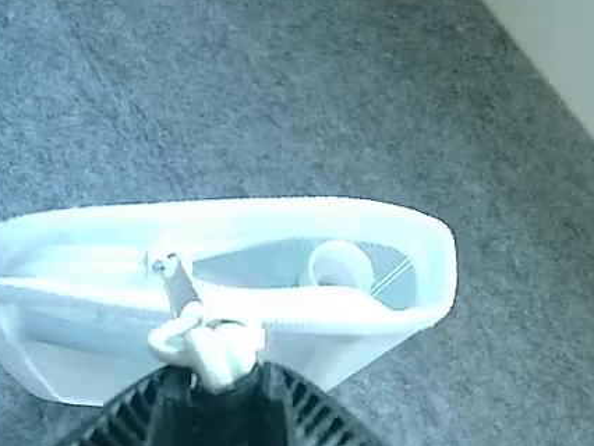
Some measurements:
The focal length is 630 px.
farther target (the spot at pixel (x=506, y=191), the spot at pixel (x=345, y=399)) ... spot at pixel (x=506, y=191)
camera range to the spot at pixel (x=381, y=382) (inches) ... 15.0
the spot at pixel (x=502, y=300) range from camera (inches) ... 17.1
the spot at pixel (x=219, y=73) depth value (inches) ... 17.2
